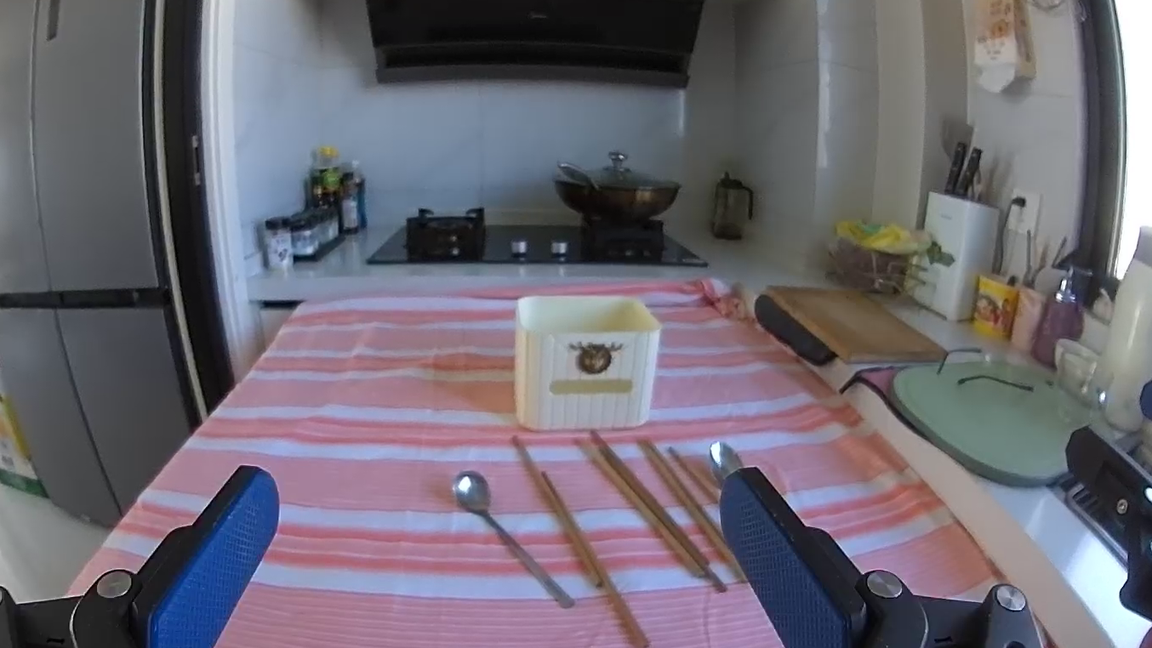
### What depth does the camera see the black gas hob at column 433, row 240 at?
1: 0.610 metres 2: 2.533 metres 3: 5.163 metres 4: 1.243 metres
4

### Tell me if the cream rectangular bin at column 584, row 351 is wider than 0.3 metres.
1: No 2: Yes
1

### Please identify which of the wok at column 613, row 194 and the metal spoon at column 470, row 489 is nearest the camera.
1: the metal spoon 2: the wok
1

